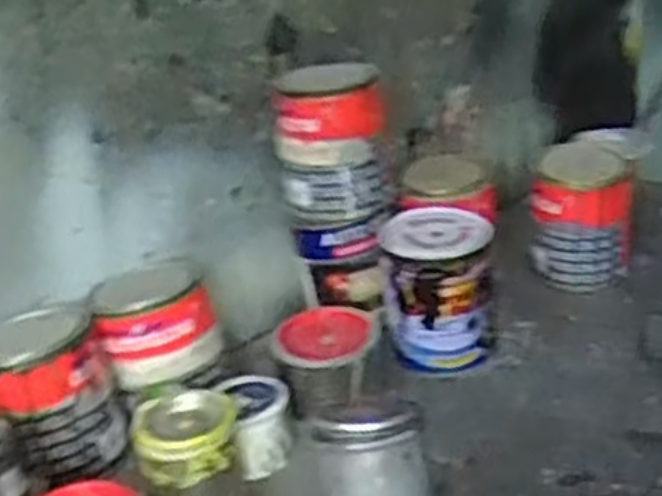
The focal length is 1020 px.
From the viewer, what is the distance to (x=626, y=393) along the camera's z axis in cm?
93.6

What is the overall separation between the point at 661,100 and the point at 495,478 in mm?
596

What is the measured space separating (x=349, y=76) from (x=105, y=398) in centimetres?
40.1

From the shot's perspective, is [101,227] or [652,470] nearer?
[652,470]

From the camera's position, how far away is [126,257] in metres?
1.025

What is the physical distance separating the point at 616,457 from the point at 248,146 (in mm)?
481

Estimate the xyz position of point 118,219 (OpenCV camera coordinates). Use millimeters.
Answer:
(-200, -27, 1013)

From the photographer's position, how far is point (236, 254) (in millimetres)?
1080

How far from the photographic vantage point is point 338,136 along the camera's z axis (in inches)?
39.56

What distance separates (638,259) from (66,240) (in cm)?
60.3

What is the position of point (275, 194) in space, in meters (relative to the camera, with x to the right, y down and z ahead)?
(-0.056, -0.057, 1.092)

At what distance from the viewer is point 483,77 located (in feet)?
4.105

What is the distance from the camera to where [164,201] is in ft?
3.395

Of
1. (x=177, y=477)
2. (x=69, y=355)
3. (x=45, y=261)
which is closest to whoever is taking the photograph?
(x=177, y=477)

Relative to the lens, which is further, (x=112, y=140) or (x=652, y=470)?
(x=112, y=140)

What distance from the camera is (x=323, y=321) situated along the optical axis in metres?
0.988

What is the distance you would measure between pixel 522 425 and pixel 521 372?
0.081 meters

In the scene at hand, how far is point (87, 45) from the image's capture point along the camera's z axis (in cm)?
93.3

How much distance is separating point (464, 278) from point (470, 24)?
0.402 meters

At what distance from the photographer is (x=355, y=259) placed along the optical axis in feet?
3.410

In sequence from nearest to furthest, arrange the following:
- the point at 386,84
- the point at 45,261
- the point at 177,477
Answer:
1. the point at 177,477
2. the point at 45,261
3. the point at 386,84

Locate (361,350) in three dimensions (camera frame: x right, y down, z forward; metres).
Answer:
(0.028, 0.093, 0.921)

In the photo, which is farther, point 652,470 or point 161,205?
point 161,205
